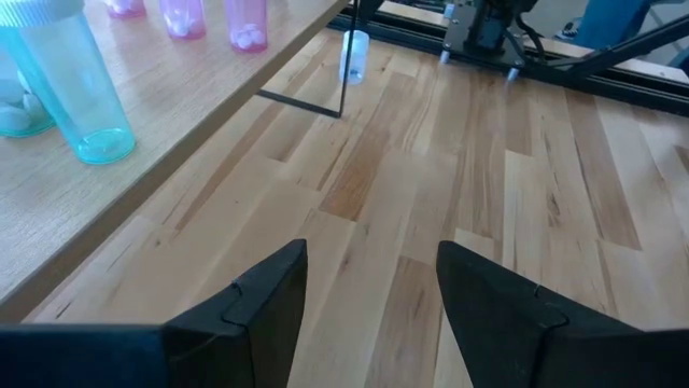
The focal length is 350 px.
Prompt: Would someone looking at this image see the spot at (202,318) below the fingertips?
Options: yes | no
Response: yes

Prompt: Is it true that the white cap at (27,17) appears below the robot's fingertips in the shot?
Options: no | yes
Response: no

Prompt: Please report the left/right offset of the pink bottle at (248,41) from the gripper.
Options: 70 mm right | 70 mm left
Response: 70 mm left

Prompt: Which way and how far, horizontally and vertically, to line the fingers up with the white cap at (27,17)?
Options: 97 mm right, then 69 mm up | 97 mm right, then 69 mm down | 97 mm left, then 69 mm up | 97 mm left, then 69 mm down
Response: 97 mm left, then 69 mm up

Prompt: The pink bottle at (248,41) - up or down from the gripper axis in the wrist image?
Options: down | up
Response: up

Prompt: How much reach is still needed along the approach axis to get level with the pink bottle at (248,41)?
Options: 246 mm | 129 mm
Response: 129 mm

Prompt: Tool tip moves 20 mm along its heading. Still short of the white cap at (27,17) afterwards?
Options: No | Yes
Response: No

